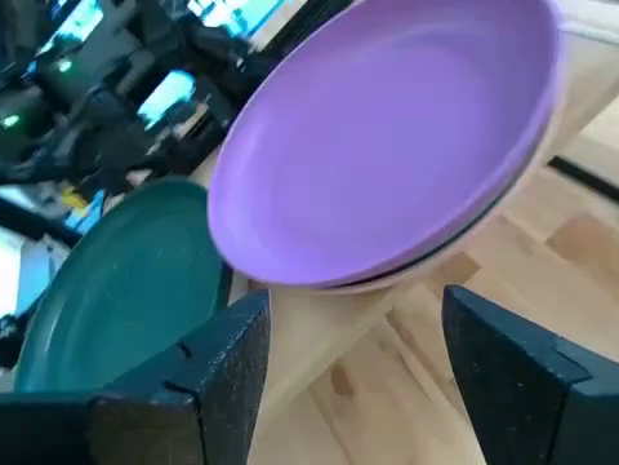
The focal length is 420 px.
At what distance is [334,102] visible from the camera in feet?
0.91

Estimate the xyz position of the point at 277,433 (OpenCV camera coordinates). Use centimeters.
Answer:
(-2.8, 18.1, 37.8)

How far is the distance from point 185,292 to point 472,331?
211mm

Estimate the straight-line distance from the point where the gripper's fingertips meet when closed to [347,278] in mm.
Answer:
60

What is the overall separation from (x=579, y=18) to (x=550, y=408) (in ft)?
1.47

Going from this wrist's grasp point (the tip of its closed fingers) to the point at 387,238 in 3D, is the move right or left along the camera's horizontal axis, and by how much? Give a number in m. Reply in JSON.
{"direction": "right", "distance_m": 0.024}

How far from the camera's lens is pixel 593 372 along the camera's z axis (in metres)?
0.06

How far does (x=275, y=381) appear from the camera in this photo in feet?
0.74

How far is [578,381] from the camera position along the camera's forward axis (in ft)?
0.20

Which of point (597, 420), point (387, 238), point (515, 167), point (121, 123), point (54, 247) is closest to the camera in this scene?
point (597, 420)

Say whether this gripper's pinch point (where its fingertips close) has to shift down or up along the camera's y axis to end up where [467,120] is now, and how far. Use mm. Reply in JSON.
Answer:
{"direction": "up", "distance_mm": 73}

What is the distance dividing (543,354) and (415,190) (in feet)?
0.46

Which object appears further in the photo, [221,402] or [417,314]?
[417,314]

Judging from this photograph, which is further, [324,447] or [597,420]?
[324,447]

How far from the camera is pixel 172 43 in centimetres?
57.1

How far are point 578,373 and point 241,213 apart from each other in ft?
0.69

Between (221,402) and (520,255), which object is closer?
(221,402)

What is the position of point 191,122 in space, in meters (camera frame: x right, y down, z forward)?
(-0.215, -0.201, 0.767)

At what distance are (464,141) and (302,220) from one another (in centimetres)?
9.6

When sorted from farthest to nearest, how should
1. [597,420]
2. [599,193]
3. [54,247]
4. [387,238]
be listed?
[54,247]
[599,193]
[387,238]
[597,420]

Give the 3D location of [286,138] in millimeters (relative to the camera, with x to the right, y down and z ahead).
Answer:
(-15, -63, 284)

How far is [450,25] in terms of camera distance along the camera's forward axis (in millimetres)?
231

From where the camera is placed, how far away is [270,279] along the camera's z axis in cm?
19.1

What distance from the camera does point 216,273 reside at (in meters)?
0.25

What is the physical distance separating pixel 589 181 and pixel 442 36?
0.18 meters

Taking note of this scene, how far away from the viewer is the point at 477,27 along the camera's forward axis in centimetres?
21.4

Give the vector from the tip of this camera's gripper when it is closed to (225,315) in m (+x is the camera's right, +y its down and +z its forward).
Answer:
(-0.030, -0.001, -0.022)
